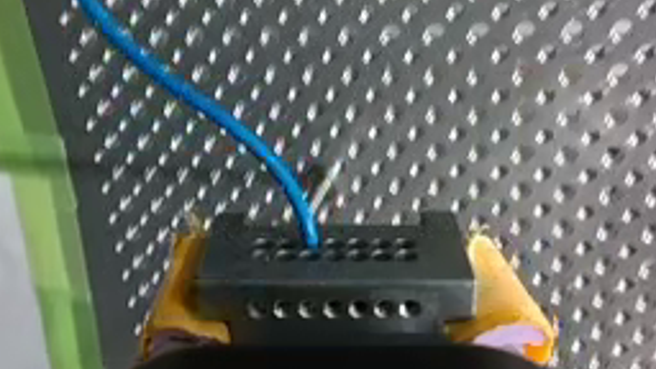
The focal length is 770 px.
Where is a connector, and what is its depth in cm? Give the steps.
Position in the image: (339, 272)
Edge pixels: (196, 278), (472, 278)
Apparent span = 472 - 196 = 276 px
Actual span ≈ 4.0 cm
Distance = focal length × actual span / apparent span = 770 × 4.0 / 276 = 11.2 cm
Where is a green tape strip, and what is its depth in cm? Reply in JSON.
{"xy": [16, 85], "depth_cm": 43.0}
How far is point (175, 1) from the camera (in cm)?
38.1
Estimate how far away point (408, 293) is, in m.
0.109
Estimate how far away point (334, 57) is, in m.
0.373
